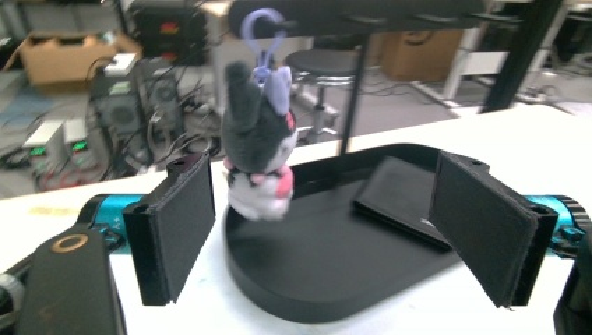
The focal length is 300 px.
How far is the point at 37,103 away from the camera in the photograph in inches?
71.77

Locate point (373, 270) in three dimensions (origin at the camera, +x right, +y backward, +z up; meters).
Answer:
(0.068, -0.260, -0.089)

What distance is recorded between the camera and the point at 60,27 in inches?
91.66

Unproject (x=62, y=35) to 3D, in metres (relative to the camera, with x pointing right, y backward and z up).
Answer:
(-1.555, -2.004, 0.877)

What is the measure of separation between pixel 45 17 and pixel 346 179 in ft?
9.709

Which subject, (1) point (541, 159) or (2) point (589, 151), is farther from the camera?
(2) point (589, 151)

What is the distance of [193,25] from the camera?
2320mm

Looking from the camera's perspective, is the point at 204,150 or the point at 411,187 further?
the point at 204,150

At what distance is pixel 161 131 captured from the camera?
1501 mm

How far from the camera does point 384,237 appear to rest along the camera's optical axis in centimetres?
29.0

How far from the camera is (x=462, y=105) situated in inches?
86.65

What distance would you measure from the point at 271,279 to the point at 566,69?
433.8 cm

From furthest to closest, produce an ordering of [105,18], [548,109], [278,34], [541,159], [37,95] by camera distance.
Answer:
[105,18] > [37,95] > [548,109] > [541,159] > [278,34]

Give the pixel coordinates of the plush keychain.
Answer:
(259,158)

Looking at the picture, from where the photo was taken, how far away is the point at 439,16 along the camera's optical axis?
0.263 meters

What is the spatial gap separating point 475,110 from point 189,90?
2.012m

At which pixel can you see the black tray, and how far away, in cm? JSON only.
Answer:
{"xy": [335, 272], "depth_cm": 25.5}

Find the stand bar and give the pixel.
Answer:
(349, 7)

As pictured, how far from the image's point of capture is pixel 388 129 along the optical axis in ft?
6.114

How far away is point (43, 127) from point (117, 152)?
379 mm
